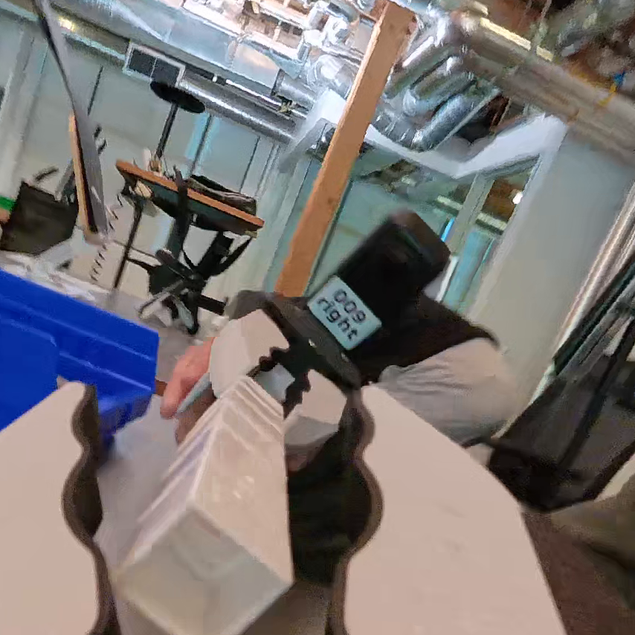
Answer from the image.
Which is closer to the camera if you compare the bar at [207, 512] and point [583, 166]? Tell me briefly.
That's the bar at [207, 512].
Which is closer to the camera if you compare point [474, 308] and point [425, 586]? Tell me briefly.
That's point [425, 586].
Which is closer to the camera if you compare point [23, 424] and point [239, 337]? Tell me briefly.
That's point [23, 424].
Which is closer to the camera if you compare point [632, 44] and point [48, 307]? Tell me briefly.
That's point [48, 307].
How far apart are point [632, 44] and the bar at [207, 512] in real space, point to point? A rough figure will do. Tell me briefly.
The distance is about 4941 mm.
